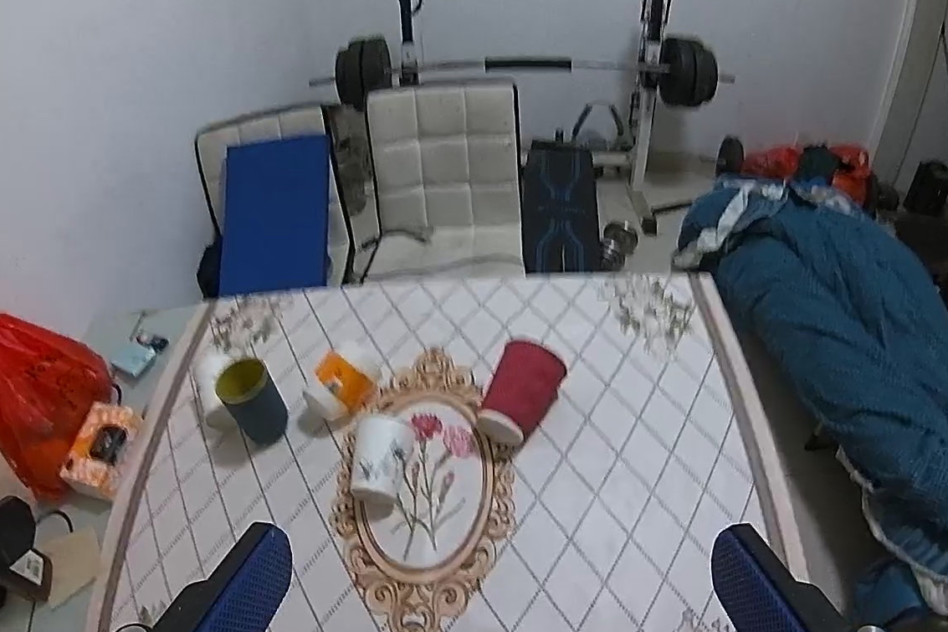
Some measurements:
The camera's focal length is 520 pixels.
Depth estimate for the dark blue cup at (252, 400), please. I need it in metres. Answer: Approximately 0.565 m.
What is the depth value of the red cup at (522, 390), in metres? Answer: Approximately 0.603 m.
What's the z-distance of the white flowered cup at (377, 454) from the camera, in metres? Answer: Approximately 0.559 m.
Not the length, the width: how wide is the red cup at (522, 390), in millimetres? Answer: Approximately 80 mm.
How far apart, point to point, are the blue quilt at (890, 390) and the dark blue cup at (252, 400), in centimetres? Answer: Approximately 136.6 cm.
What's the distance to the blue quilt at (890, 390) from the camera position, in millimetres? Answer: Approximately 1033 mm.
